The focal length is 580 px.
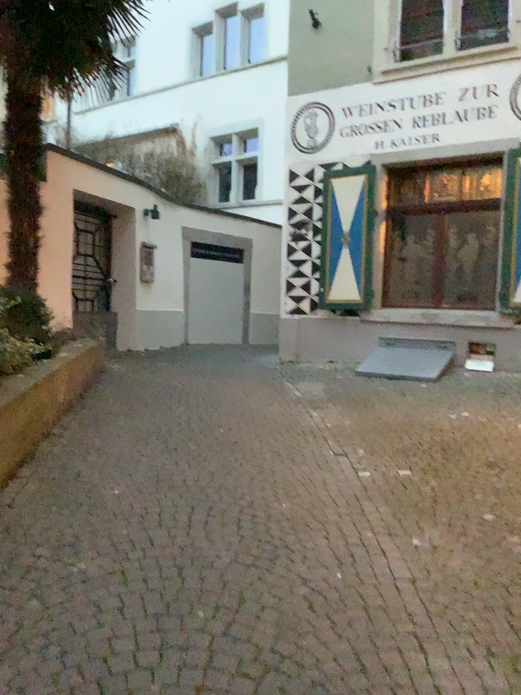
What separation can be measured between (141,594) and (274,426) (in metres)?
2.72

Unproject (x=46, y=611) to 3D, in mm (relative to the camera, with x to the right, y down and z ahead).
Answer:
(-753, 956, 2031)

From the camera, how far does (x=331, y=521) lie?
9.87 feet

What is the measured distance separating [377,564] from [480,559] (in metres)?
0.49

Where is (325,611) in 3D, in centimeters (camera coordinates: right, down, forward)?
(25, 103, 219)

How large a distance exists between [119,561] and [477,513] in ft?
6.37

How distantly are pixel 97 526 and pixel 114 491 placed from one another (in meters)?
0.45

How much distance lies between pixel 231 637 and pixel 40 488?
62.1 inches

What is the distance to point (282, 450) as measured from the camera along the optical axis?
164 inches

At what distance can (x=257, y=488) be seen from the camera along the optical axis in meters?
3.36

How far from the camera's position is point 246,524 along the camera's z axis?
2877 mm

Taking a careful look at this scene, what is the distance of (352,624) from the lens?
83.5 inches

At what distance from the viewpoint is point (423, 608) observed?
226 centimetres

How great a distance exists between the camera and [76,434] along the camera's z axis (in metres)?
4.13

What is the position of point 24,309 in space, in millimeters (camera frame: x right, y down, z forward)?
(-1867, -241, 4570)

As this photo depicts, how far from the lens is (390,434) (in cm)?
470

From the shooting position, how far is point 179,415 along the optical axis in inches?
194
